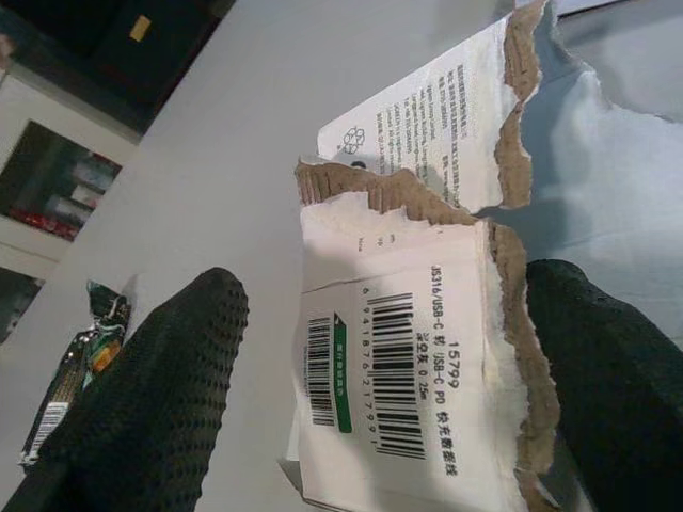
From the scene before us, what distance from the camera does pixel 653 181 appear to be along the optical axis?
3.87 inches

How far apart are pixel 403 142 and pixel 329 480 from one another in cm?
8.7

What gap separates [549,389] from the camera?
7.7 cm

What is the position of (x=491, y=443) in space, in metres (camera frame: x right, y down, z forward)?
(0.026, 0.033, 0.076)

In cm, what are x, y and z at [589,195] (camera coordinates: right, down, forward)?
(5.9, -1.5, 10.4)

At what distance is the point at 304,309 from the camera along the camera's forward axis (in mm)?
121

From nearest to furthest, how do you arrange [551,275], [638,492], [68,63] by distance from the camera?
[638,492], [551,275], [68,63]

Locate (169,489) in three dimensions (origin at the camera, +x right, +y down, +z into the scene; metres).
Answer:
(-0.026, 0.034, 0.064)

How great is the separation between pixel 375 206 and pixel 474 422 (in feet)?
0.176

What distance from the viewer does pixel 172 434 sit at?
0.065 metres

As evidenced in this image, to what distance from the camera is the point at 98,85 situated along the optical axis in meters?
0.901

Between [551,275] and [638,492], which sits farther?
[551,275]

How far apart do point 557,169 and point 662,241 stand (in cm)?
2.8

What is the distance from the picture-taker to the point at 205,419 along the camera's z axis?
7.6 cm

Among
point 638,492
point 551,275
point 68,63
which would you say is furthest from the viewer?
point 68,63

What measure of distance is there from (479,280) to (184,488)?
6.1 cm

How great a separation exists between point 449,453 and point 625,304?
0.134 feet

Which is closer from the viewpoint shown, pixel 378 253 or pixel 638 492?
pixel 638 492

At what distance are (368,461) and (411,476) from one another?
0.041 ft

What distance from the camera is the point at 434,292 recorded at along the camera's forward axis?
8.9 cm

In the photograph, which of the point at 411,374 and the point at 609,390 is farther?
the point at 411,374

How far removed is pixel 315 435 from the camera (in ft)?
0.362

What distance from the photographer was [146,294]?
325 mm
